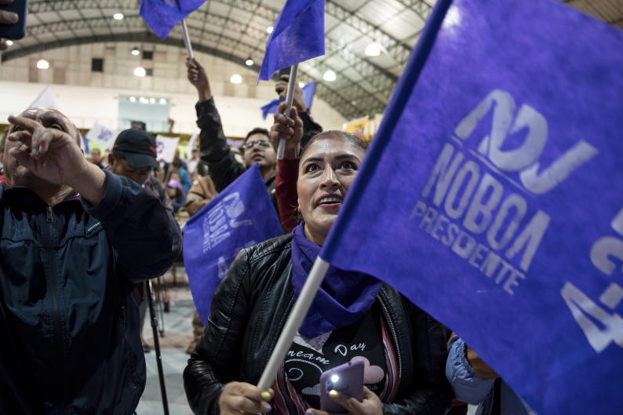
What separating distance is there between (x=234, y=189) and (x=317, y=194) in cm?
105

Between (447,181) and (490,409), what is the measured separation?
945mm

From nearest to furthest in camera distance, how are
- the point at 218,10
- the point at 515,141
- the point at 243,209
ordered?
the point at 515,141 < the point at 243,209 < the point at 218,10

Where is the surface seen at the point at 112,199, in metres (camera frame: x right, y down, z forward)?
(-0.53, -0.02, 1.26)

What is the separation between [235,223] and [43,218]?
3.62 ft

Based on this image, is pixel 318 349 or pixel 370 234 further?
pixel 318 349

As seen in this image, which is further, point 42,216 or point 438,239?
point 42,216

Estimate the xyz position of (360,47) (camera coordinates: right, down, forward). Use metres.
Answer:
(1.92, -6.27, 18.77)

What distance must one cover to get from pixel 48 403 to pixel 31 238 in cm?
45

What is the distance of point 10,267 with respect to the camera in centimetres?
130

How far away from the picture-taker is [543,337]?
81 centimetres

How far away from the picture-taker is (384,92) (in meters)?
20.8

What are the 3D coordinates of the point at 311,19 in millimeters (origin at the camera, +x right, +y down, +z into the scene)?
(-2, -833, 2114)

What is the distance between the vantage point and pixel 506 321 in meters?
0.84

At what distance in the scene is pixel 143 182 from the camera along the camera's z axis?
3.44 m

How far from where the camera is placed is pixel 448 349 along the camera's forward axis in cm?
143

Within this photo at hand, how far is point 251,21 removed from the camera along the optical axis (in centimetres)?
2062

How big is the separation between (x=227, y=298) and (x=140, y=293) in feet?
7.11

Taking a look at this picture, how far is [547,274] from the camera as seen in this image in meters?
0.80

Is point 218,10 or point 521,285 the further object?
point 218,10

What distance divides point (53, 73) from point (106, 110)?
3.12 metres

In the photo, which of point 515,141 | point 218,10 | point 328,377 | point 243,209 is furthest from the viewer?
point 218,10

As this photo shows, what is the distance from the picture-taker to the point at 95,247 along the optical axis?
4.66ft
